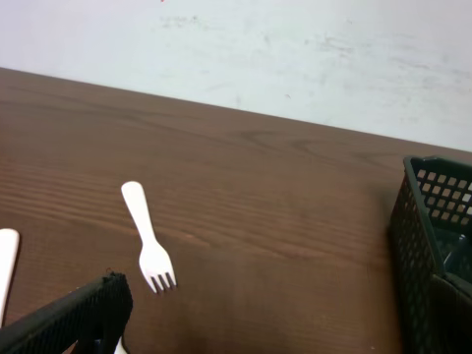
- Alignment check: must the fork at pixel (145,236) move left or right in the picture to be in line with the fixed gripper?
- Right.
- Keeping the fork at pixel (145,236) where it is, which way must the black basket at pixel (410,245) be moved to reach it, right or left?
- Left.
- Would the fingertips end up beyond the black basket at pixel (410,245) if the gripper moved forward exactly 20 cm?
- Yes.
